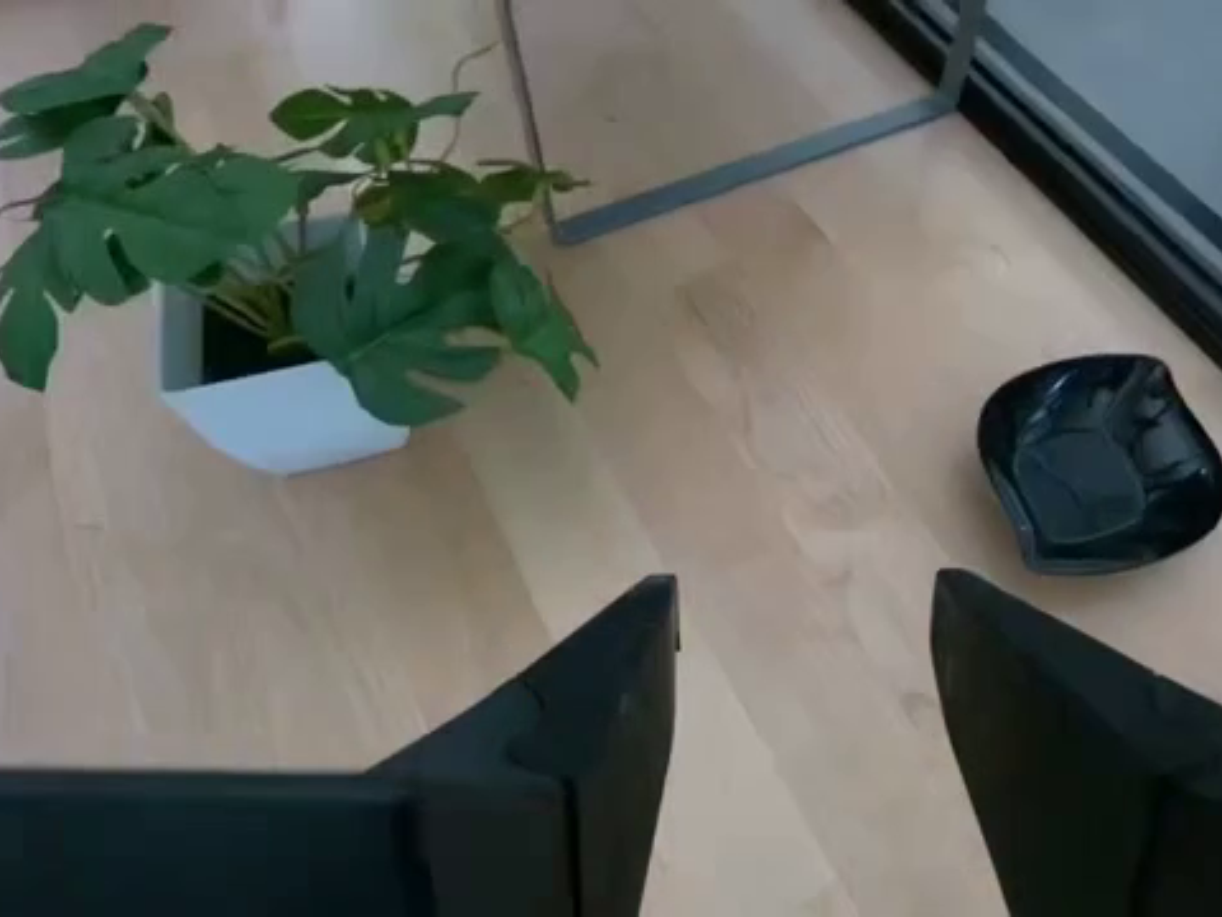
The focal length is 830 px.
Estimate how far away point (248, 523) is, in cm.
30.0
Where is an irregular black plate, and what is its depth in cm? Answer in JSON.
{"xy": [1103, 462], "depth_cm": 30.3}
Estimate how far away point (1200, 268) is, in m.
0.357
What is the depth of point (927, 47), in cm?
43.6
